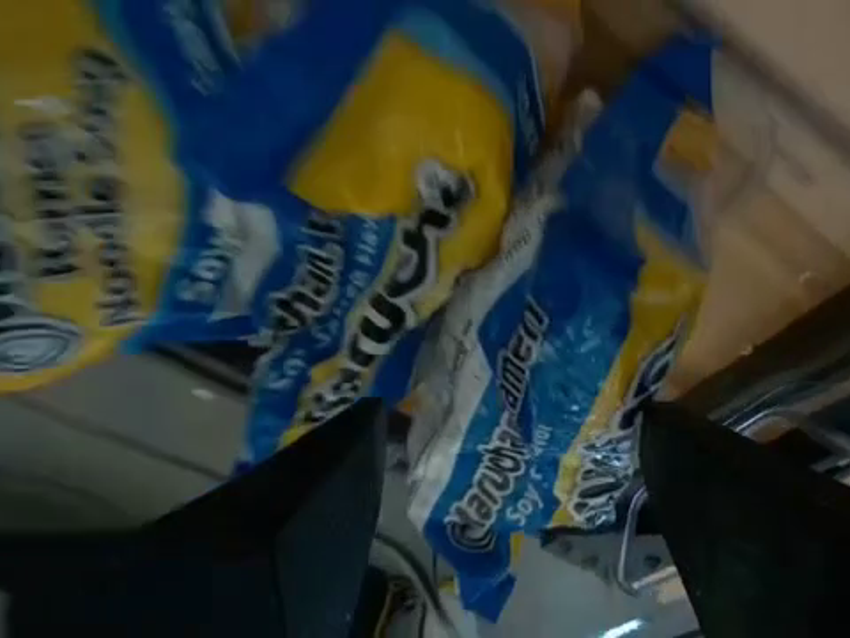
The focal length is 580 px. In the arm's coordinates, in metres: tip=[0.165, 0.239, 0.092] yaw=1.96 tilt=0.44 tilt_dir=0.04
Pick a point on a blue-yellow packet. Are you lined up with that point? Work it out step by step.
Blue-yellow packet: at (567, 318)
Going straight down, the gripper lands at: (524, 424)
Error right in the image ≈ 0.005 m
Error up in the image ≈ 0.030 m
Image right, in the arm's axes = (cos(yaw), sin(yaw)) = (cos(1.96), sin(1.96)) = (-0.379, 0.925)
Image up, in the arm's axes = (-sin(yaw), cos(yaw)) = (-0.925, -0.379)
Move = error right × image right + error up × image up = 0.005 × (-0.379, 0.925) + 0.030 × (-0.925, -0.379) = (-0.030, -0.007) m
New position = tip + move = (0.165, 0.239) + (-0.030, -0.007) = (0.135, 0.232) m
Length of the move = √((-0.030)² + (-0.007)²) = 0.031 m
Lined up (within 0.02 m)? 0.031 ≥ 0.02, so no
